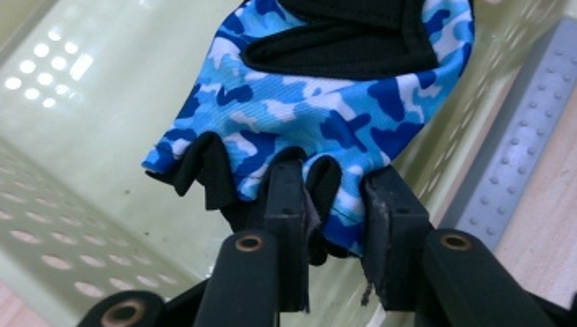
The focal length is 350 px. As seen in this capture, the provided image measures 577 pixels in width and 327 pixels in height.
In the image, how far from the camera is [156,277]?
0.482 feet

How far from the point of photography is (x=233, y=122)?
0.091m

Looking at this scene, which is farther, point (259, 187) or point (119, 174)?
point (119, 174)

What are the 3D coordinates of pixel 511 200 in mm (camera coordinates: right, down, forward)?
(54, 9, 83)

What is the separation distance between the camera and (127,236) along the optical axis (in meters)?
0.176

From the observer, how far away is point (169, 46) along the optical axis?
0.214 meters

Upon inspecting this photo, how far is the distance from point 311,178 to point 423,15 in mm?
51

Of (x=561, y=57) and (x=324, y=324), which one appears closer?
(x=561, y=57)

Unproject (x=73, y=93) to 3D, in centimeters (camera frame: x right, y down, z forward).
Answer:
(-12.8, -4.2, 21.5)

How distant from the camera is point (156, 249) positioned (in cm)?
17.9

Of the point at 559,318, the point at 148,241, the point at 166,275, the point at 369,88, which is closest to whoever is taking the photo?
the point at 559,318

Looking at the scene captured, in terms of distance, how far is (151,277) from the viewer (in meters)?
0.144

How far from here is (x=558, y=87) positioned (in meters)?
0.091

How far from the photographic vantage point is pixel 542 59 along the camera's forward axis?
0.094 metres

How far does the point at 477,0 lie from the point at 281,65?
0.141 metres

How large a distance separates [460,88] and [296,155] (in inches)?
4.99

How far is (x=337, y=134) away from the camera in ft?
0.284

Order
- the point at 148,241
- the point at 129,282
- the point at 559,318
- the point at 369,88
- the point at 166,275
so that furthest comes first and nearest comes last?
the point at 148,241 → the point at 166,275 → the point at 129,282 → the point at 369,88 → the point at 559,318

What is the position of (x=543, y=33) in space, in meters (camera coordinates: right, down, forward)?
(0.079, -0.040, 0.104)

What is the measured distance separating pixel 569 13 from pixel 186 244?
0.573 ft

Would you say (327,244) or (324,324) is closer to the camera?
(327,244)

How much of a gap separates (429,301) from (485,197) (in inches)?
1.29

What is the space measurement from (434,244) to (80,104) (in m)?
0.215
